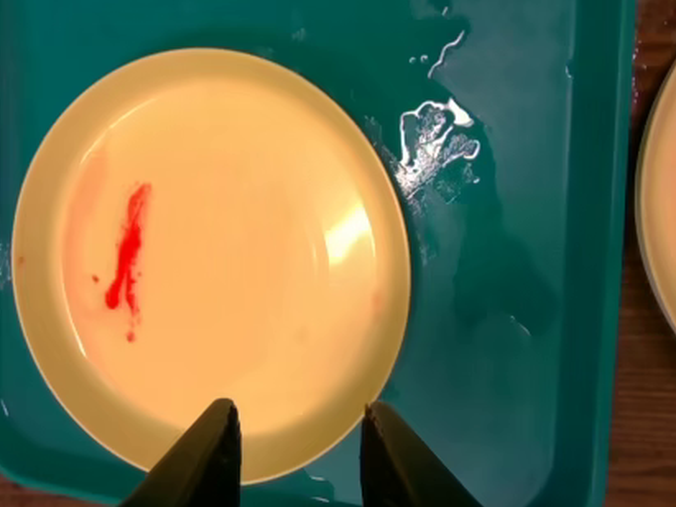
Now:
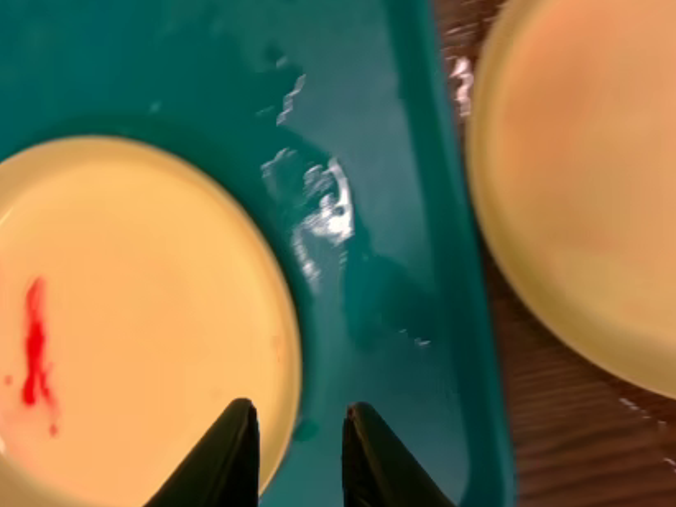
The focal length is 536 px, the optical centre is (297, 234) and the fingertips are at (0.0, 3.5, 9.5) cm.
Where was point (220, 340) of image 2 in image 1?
[319, 283]
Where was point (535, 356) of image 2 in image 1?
[649, 374]
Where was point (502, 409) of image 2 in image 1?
[607, 421]
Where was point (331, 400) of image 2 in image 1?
[420, 368]
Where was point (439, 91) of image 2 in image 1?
[622, 75]
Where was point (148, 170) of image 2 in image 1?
[279, 97]
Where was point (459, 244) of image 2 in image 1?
[603, 242]
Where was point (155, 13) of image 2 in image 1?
out of view
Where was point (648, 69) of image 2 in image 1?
out of view
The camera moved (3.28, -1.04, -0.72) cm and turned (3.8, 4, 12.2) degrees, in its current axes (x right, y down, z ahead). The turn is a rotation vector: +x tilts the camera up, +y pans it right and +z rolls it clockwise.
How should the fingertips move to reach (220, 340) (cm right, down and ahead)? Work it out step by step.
Match in image 1: (319, 283)
Lens distortion: small
Without the rotation = (319, 283) rotated by (-3.8, -4, -12.2) degrees = (296, 317)
Shift in x = 296 − 220 = 76 px
Pixels from centre = 296 − 297 = -1 px
Depth = (focal length × move right − pixels from centre × move ahead) ÷ shift = (536 × 3.28 − (-1) × (-0.72)) ÷ 76 = (1758.08 − 0.72) ÷ 76 = 1757.36 ÷ 76 = 23.1 cm
Right of the camera = (x − centre x) × depth ÷ focal length = (220 − 297) × 23.1 ÷ 536 = -3.3 cm
Down from the camera = (y − centre y) × depth ÷ focal length = (340 − 234) × 23.1 ÷ 536 = 4.6 cm
Offset = (right, down, depth) − fingertips = (-3.3, 4.6, 23.1) − (0.0, 3.5, 9.5) = (-3.3, 1.1, 13.6) cm
Between the fingers? no
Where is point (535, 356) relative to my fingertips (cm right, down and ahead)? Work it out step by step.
Match in image 1: (649, 374)
Lens distortion: small
Without the rotation = (649, 374) rotated by (-3.8, -4, -12.2) degrees = (627, 333)
Shift in x = 627 − 535 = 92 px
Pixels from centre = 627 − 297 = 330 px
Depth = (focal length × move right − pixels from centre × move ahead) ÷ shift = (536 × 3.28 − 330 × (-0.72)) ÷ 92 = (1758.08 − (-237.6)) ÷ 92 = 1995.68 ÷ 92 = 21.7 cm
Right of the camera = (x − centre x) × depth ÷ focal length = (535 − 297) × 21.7 ÷ 536 = 9.6 cm
Down from the camera = (y − centre y) × depth ÷ focal length = (356 − 234) × 21.7 ÷ 536 = 4.9 cm
Offset = (right, down, depth) − fingertips = (9.6, 4.9, 21.7) − (0.0, 3.5, 9.5) = (9.6, 1.4, 12.2) cm
Between the fingers? no
